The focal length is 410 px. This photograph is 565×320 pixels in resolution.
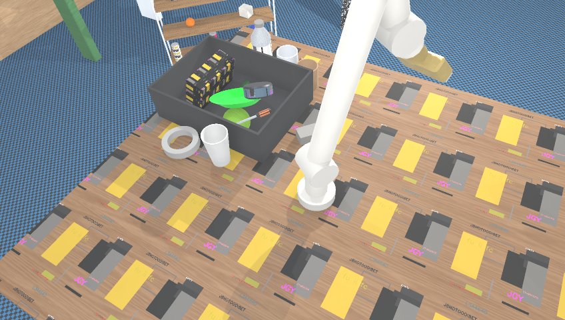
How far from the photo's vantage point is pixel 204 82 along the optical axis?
124.7 cm

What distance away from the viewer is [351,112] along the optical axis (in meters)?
1.28

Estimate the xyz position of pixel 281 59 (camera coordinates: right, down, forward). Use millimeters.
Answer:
(-3, -326, 1324)

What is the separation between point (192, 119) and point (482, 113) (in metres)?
0.88

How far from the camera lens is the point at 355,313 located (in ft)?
2.95

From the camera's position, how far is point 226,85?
1.38 meters

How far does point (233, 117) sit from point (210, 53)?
353 mm

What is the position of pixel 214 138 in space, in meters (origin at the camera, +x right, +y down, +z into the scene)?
(-0.193, -0.061, 1.157)

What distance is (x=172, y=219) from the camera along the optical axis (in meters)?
1.07

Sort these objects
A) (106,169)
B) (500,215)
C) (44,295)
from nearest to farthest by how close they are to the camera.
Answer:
(44,295), (500,215), (106,169)

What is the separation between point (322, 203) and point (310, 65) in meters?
0.52

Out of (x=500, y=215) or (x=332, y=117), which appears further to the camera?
(x=500, y=215)

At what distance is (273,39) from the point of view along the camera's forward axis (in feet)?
5.05

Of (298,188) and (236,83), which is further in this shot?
(236,83)

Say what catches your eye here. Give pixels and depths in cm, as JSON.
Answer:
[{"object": "block", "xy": [304, 133], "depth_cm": 119.3}, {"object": "cup", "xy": [219, 149], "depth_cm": 110.2}, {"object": "box", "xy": [209, 79], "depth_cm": 125.6}]

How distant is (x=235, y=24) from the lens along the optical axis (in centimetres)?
281.5

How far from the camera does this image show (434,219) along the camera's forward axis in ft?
3.38

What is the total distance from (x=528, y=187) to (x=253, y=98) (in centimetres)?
77.1
